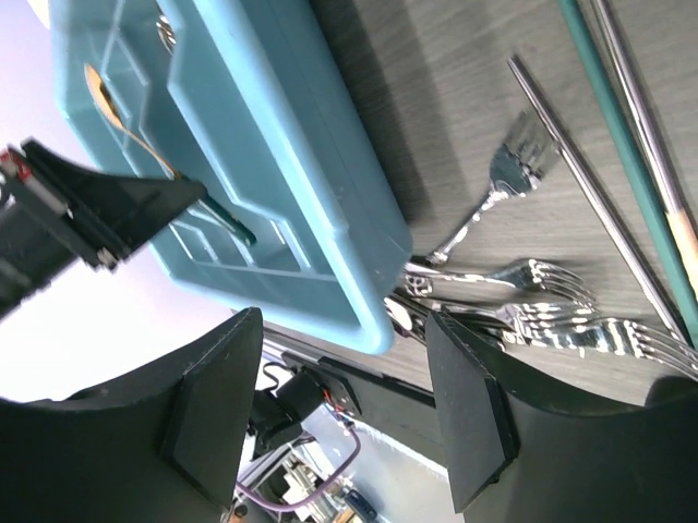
From the look of it, point 262,202 is 30.7cm from the camera.
Point 64,29 sits 35.2cm from the camera.
From the viewpoint of this photo, point 546,52 is 17.9cm away.
The nearer to the camera, of point 243,372 and point 457,120, is point 243,372.
The distance from the camera to point 317,88 is 23.1cm.
Point 407,144 sits 26.7cm from the camera.
In the real scene, point 457,120 and point 262,202 are separated by 14.7cm, point to point.
Point 317,88 lies at a distance from point 546,52 of about 11.3cm.
